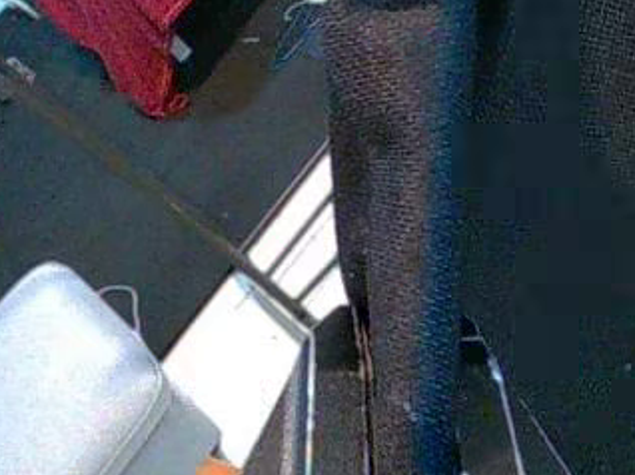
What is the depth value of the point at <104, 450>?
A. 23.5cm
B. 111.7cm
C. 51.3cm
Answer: B.
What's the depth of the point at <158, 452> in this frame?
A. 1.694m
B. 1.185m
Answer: B.
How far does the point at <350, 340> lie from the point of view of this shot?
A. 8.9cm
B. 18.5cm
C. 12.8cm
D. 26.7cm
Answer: A.
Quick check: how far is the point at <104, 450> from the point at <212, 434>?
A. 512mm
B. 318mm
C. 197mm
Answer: C.
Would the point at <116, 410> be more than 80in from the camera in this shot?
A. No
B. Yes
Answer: A.
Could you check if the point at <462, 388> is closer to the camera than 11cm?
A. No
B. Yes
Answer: B.
